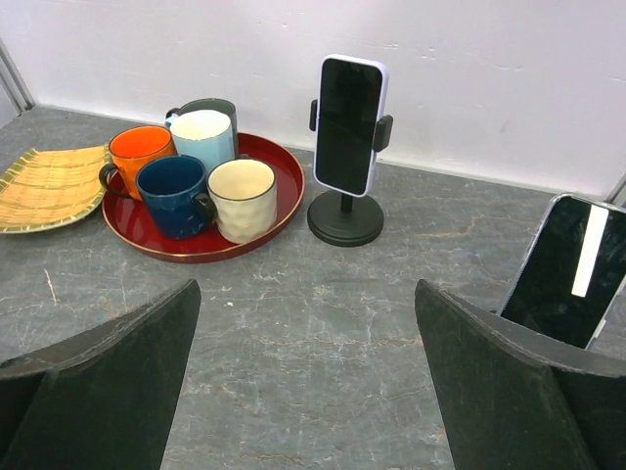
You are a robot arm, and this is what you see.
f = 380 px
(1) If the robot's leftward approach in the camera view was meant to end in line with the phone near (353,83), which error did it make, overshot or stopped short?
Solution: overshot
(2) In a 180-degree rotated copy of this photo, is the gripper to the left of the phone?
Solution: no
